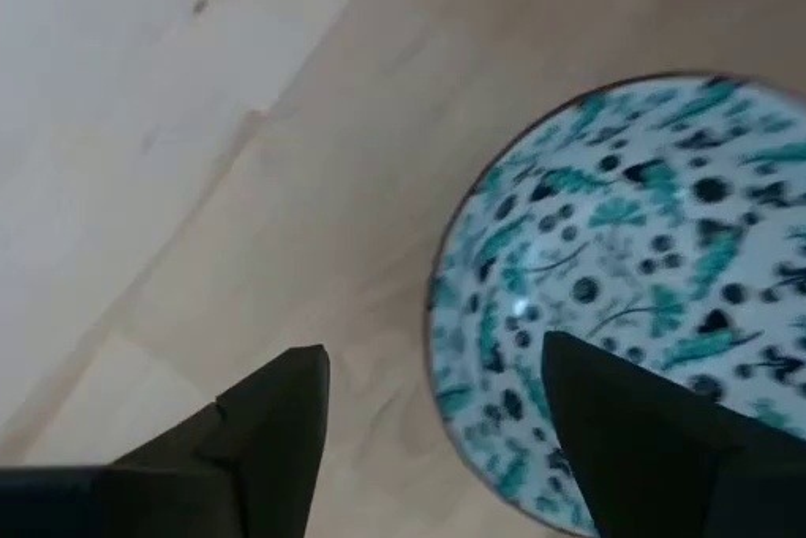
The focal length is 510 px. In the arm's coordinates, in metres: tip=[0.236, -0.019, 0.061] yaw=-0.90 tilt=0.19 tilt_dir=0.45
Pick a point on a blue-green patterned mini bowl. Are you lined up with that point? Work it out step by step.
Blue-green patterned mini bowl: pixel (666, 231)
Spot straight below the gripper: (421, 326)
Gap right in the image: about 0.083 m
Gap up in the image: about 0.019 m
Image right, in the arm's axes = (cos(yaw), sin(yaw)) = (cos(-0.90), sin(-0.90)) = (0.622, -0.783)
Image up, in the arm's axes = (-sin(yaw), cos(yaw)) = (0.783, 0.622)
Move = gap right * image right + gap up * image up = 0.083 * (0.622, -0.783) + 0.019 * (0.783, 0.622) = (0.067, -0.053) m
Goal = tip + move = (0.236, -0.019) + (0.067, -0.053) = (0.303, -0.072) m
Distance to move = sqrt(0.067^2 + (-0.053)^2) = 0.085 m
Lined up (within 0.02 m)? 0.085 >= 0.02, so no
